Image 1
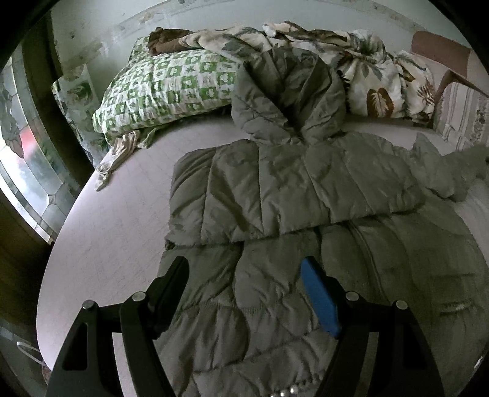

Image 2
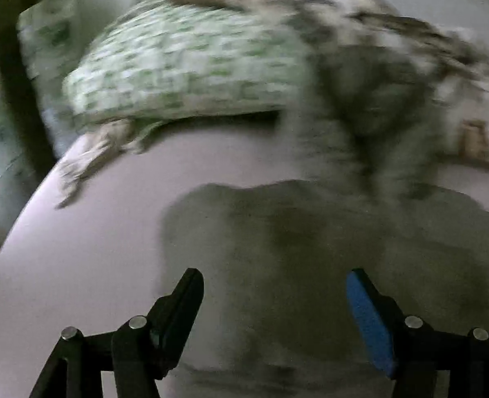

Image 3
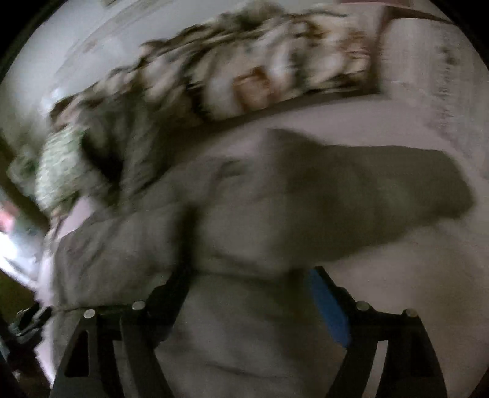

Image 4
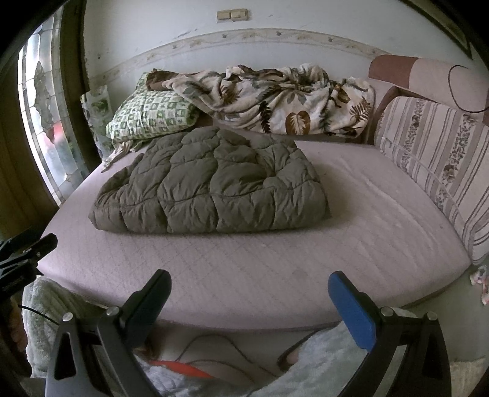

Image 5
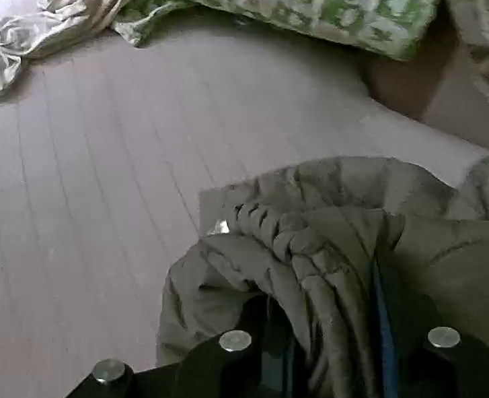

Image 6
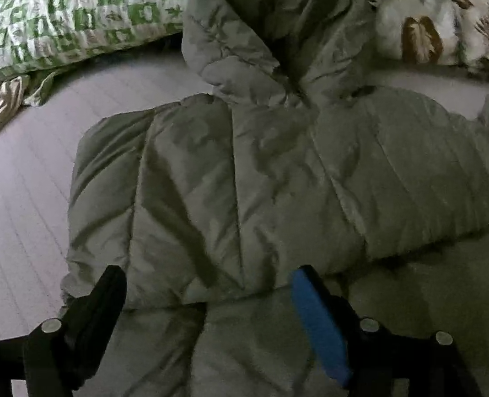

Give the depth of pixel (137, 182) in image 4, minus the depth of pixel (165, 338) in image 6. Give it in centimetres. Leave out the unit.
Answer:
17.7
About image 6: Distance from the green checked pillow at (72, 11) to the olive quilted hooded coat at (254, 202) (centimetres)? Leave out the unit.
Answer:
40.4
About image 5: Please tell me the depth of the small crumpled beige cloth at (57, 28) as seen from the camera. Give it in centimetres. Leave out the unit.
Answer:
41.5
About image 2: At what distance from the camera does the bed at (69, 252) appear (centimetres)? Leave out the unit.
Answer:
31.3
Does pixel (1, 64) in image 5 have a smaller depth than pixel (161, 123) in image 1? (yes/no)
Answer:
Yes
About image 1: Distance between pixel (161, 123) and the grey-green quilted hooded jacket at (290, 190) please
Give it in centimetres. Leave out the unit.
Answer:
46.3
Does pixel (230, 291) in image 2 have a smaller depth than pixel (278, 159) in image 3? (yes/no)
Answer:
No
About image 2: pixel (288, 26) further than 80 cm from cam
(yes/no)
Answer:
No
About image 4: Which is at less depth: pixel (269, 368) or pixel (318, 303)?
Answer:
pixel (318, 303)
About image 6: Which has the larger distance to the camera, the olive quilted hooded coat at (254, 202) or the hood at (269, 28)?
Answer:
hood
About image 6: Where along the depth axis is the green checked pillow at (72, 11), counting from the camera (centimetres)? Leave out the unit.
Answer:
29.6
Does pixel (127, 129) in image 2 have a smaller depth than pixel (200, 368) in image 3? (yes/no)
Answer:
No
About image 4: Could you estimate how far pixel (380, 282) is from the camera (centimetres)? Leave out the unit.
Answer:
25.7
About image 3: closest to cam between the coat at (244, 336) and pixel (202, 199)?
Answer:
coat at (244, 336)
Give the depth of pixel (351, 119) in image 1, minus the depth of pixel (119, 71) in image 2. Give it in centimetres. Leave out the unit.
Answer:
9.2
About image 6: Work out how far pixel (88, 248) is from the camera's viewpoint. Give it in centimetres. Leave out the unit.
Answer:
16.2
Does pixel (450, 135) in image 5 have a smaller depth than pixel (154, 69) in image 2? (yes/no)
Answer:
No
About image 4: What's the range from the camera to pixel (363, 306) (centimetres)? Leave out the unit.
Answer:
6.8
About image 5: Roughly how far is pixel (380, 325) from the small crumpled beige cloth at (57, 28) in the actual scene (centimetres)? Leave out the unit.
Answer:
46.4
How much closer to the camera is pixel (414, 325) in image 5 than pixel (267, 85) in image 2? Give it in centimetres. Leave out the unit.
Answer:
29.0
